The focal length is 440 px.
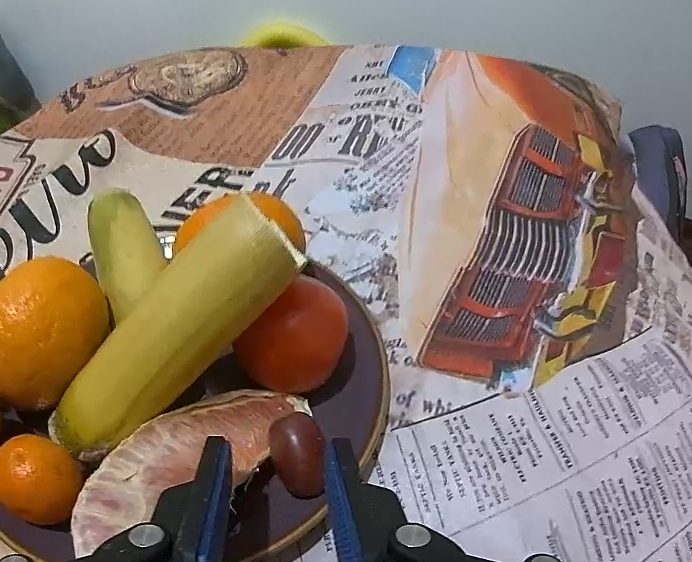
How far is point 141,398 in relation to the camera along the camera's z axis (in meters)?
0.13

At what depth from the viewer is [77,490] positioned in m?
0.11

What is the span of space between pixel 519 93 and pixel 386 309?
10.89 inches

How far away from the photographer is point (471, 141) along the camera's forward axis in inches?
12.27

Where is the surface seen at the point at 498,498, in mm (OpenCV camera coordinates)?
(59, 76, 141)

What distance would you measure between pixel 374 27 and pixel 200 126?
0.90 metres

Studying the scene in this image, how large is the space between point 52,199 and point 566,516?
0.38 meters

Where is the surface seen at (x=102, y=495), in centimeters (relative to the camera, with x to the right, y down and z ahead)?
(-6.9, 6.0, 10.1)

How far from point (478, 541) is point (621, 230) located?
233 mm

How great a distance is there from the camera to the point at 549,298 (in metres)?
0.22

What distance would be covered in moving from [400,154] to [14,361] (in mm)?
274

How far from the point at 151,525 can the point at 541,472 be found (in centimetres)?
14.0

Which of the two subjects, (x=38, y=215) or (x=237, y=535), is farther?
(x=38, y=215)

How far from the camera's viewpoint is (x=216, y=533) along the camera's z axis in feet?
0.26

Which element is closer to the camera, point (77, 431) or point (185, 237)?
point (77, 431)

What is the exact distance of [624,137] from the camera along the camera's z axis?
1.599ft

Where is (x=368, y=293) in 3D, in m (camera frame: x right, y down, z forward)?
(0.011, 0.006, 0.225)

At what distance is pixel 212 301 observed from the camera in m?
0.14

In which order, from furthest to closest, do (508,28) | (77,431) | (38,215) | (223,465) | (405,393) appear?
(508,28), (38,215), (405,393), (77,431), (223,465)

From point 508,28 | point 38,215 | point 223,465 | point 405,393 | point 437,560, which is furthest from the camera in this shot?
point 508,28

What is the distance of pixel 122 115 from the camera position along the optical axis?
36.2 cm

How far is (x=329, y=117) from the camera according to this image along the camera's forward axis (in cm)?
37.1

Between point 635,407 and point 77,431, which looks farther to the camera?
point 635,407
